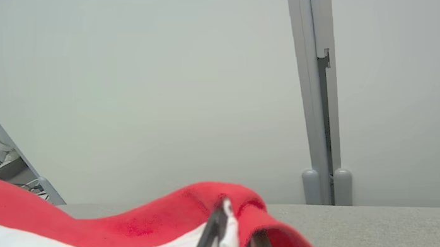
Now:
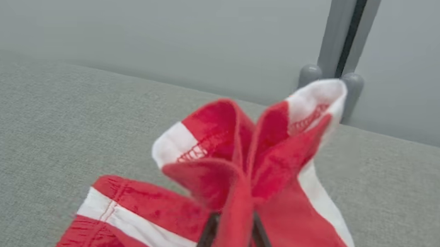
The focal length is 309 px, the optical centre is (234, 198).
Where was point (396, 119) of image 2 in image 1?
[389, 193]
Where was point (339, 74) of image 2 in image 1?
[331, 171]
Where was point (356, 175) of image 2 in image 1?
[327, 234]
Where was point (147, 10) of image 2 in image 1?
[188, 158]
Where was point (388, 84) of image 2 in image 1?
[371, 169]
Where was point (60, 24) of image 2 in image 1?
[131, 178]
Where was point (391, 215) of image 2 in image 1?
out of view
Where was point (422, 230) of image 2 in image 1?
out of view
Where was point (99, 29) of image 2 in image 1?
[157, 176]
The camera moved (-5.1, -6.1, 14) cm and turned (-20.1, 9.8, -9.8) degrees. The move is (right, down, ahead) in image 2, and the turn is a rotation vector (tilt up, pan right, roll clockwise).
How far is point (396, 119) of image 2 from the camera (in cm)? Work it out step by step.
Match in image 1: (389, 193)
Lens distortion: small
Corrected for the turn = (389, 193) rotated by (20.1, -9.8, 9.8) degrees = (341, 107)
Disparity in x = 341 - 396 = -55 px
Pixels from centre = 341 - 234 = 107 px
Depth = (focal length * move right - pixels from centre * move ahead) / disparity = (309 * (-5.1) - 107 * 14) / (-55) = (-1575.9 - 1498) / (-55) = -3073.9 / (-55) = 55.9 cm
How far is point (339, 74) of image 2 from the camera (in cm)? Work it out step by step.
Match in image 1: (331, 171)
Lens distortion: small
Corrected for the turn = (331, 171) rotated by (20.1, -9.8, 9.8) degrees = (294, 71)
Disparity in x = 294 - 339 = -45 px
Pixels from centre = 294 - 234 = 60 px
Depth = (focal length * move right - pixels from centre * move ahead) / disparity = (309 * (-5.1) - 60 * 14) / (-45) = (-1575.9 - 840) / (-45) = -2415.9 / (-45) = 53.7 cm
